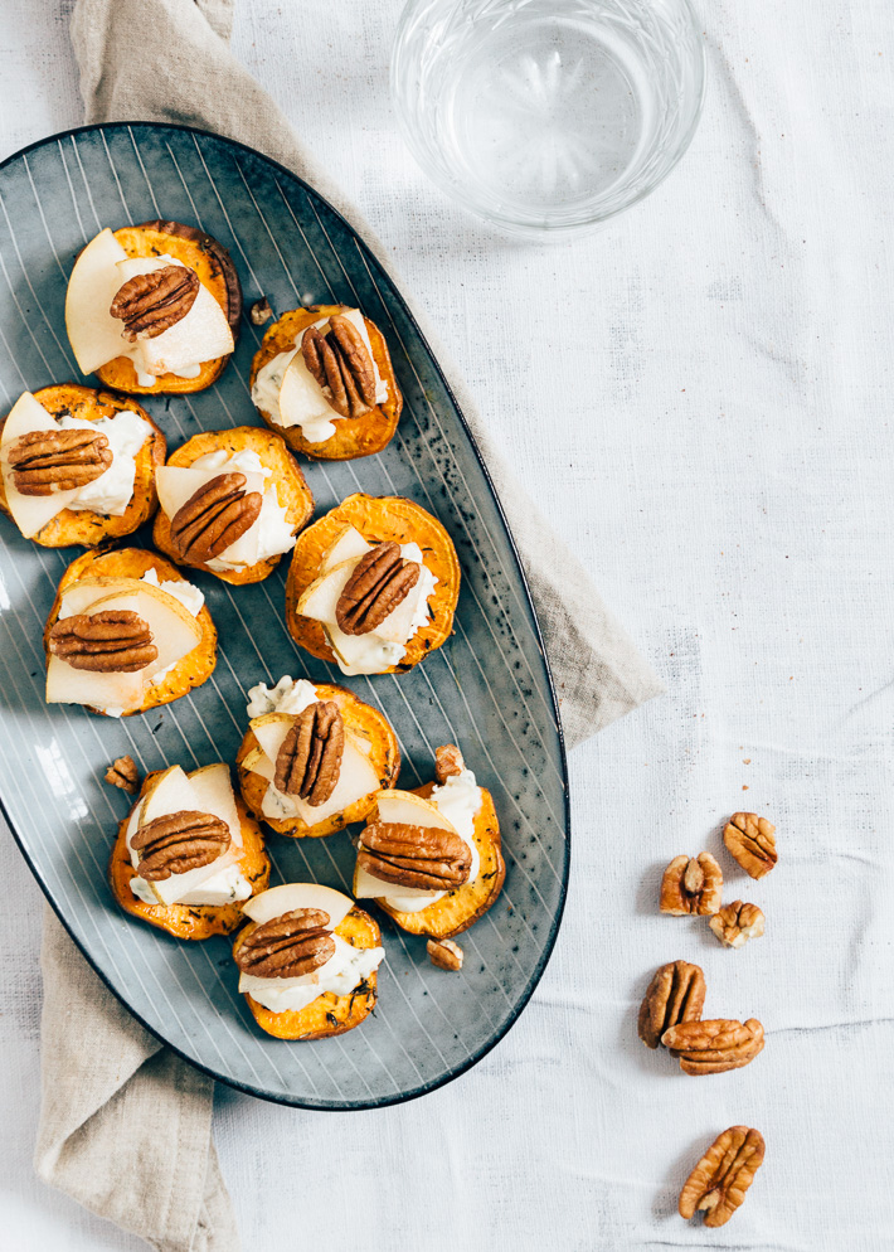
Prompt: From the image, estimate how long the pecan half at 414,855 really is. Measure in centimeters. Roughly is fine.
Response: 3 cm end to end.

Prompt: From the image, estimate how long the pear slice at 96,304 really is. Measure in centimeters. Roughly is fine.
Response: 4 cm end to end.

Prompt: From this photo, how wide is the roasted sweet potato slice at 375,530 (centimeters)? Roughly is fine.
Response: Something like 5 cm.

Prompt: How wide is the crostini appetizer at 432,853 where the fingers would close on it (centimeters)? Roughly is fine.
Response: It's about 4 cm across.

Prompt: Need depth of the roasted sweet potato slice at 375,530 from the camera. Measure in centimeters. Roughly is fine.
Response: Depth: 33 cm.

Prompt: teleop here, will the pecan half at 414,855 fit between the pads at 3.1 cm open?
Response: yes

